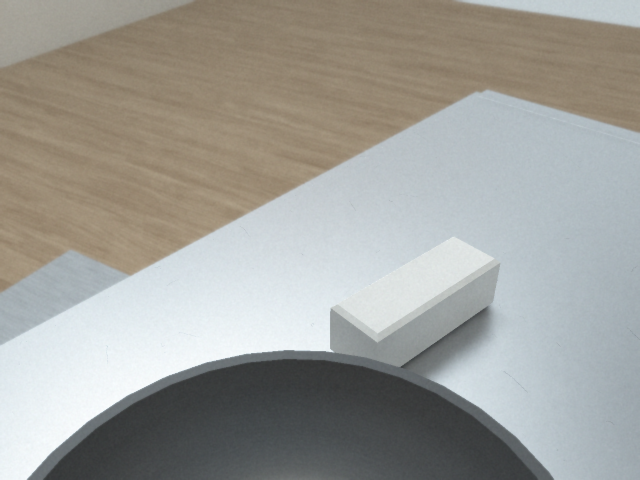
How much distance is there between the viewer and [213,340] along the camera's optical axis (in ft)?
0.650

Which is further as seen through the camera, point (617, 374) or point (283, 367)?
point (617, 374)

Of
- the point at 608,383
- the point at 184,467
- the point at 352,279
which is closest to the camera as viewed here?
the point at 184,467

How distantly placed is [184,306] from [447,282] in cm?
8.5

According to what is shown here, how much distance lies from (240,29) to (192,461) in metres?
4.170

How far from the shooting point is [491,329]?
202 mm

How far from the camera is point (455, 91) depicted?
3.208 meters

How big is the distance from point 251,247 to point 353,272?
0.131ft

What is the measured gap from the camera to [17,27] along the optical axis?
3.517 meters

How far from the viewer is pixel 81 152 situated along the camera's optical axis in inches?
105.45

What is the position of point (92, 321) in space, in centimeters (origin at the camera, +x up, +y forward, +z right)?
(-2.6, 20.6, -7.2)

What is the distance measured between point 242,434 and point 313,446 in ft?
0.056

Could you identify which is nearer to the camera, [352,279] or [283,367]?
[283,367]

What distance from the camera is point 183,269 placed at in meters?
0.228

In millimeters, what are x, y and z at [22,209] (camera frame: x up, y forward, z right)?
(109, 2313, -1059)

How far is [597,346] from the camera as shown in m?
0.195

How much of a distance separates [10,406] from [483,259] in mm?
142

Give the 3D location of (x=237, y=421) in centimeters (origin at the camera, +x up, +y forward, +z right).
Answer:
(-4.3, 15.4, -2.0)

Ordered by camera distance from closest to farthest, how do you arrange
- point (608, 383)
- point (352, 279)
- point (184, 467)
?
point (184, 467) < point (608, 383) < point (352, 279)

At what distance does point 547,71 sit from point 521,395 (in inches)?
140.68

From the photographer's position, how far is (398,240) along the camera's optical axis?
0.242m

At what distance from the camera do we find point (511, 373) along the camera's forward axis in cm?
18.6
